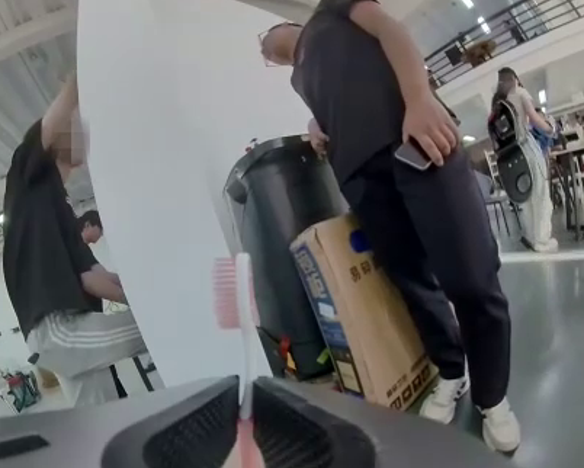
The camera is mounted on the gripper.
| farther from viewpoint the point at [299, 409] vs the point at [376, 105] | The point at [376, 105]. |
| camera depth of the point at [356, 195] | 607 mm. |
| range to the point at [324, 279] | 605 mm. |
| the point at [266, 70] camera distance | 1524 mm. |
| the point at [215, 461] vs the point at [313, 375] farther | The point at [313, 375]. |
